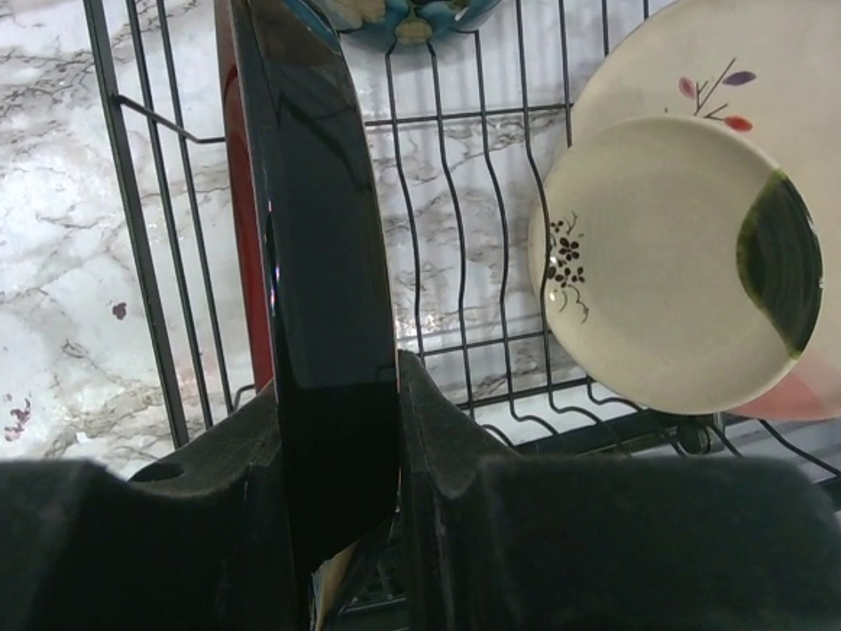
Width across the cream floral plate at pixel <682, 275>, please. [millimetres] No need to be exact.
About 145 millimeters.
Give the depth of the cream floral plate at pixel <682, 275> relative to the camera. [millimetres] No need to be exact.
283 millimeters, roughly.
